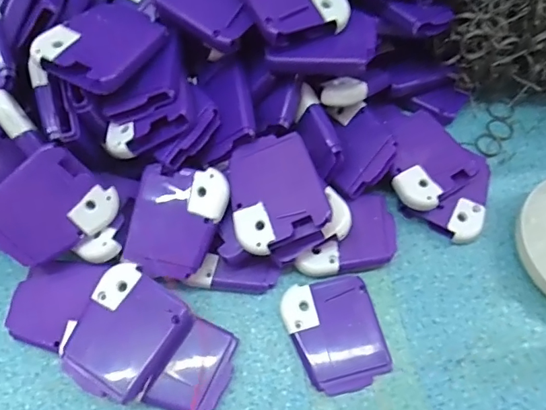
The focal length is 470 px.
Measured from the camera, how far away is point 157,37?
26.3cm

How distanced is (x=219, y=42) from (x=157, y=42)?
36mm

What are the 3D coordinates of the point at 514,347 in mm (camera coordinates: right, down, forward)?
(137, 81, 266)

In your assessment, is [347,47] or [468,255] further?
[468,255]

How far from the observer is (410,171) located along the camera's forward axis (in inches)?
11.30

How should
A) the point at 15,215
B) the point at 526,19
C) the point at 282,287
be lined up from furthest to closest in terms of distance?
the point at 526,19 → the point at 282,287 → the point at 15,215

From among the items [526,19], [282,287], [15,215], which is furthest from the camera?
[526,19]

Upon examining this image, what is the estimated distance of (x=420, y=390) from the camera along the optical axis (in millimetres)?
257

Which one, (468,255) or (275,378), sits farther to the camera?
(468,255)

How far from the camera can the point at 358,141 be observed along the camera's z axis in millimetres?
290

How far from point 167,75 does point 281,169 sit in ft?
0.268

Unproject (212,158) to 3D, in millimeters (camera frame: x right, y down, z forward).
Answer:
(-35, -27, 272)

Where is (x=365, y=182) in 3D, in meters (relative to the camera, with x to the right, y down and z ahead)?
(0.056, -0.014, 0.283)

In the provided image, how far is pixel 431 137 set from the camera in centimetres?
30.0

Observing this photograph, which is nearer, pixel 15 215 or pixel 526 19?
pixel 15 215

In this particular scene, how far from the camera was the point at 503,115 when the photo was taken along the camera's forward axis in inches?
13.33

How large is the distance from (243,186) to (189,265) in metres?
0.053

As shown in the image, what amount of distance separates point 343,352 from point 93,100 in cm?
19.6

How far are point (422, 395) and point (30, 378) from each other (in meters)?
0.215

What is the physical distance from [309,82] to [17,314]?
218 millimetres

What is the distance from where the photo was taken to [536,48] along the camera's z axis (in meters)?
0.302

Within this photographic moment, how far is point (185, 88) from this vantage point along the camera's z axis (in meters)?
0.270

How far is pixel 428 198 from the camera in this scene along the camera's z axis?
10.96 inches
